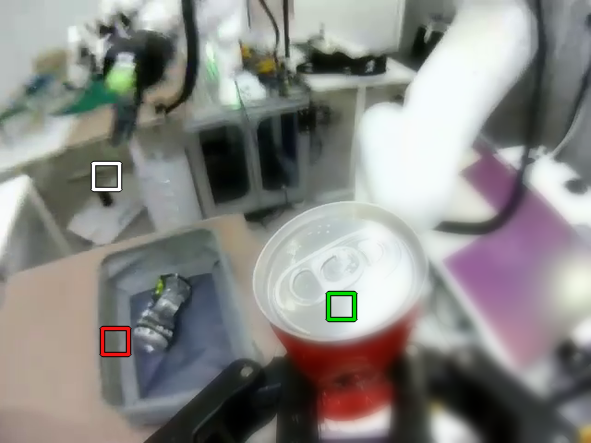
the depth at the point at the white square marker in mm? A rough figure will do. 2268 millimeters
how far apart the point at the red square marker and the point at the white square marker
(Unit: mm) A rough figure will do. 2217 millimeters
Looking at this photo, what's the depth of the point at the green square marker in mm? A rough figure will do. 86 millimeters
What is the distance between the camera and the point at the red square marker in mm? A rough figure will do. 467 millimeters
